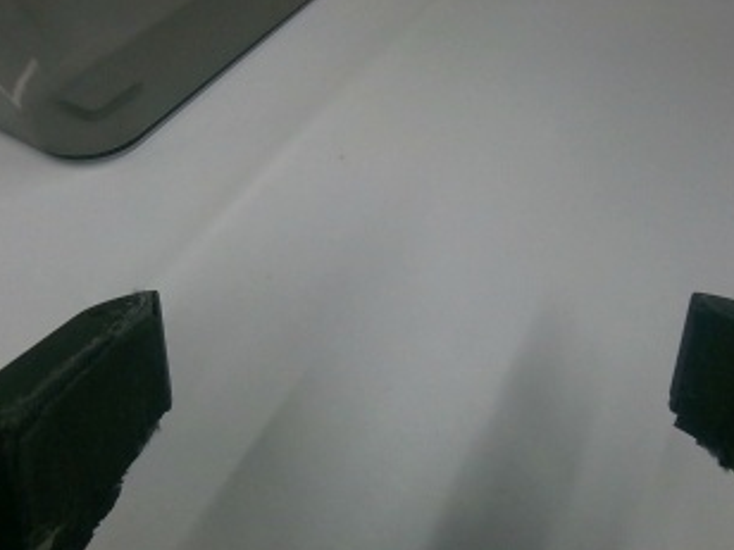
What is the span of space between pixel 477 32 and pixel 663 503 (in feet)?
0.61

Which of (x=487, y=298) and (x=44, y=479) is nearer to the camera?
(x=44, y=479)

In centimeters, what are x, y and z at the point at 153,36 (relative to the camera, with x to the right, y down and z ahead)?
(-8.4, -9.4, 20.4)

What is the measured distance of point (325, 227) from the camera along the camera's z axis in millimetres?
159

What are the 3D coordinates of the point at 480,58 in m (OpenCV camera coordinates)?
(0.046, -0.088, 0.208)

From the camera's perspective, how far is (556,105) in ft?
0.64

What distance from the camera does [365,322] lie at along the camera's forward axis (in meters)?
0.14

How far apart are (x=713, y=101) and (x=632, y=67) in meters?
0.03

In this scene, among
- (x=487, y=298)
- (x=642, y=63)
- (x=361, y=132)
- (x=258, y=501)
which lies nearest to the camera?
(x=258, y=501)

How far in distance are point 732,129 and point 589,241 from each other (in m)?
0.09

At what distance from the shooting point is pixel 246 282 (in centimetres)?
14.7

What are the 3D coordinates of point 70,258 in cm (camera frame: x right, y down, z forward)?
(-8.5, -0.5, 14.8)

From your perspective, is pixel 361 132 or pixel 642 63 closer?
pixel 361 132

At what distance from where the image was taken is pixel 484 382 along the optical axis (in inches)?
5.28

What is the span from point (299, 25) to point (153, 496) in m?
0.18

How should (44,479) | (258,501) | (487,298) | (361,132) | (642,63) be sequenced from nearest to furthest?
1. (44,479)
2. (258,501)
3. (487,298)
4. (361,132)
5. (642,63)

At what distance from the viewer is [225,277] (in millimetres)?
147

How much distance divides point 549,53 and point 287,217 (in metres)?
0.14

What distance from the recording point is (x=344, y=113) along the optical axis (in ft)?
0.61

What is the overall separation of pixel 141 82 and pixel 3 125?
0.05 meters

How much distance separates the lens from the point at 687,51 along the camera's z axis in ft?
0.72

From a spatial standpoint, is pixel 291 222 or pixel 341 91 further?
pixel 341 91

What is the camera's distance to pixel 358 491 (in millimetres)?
118
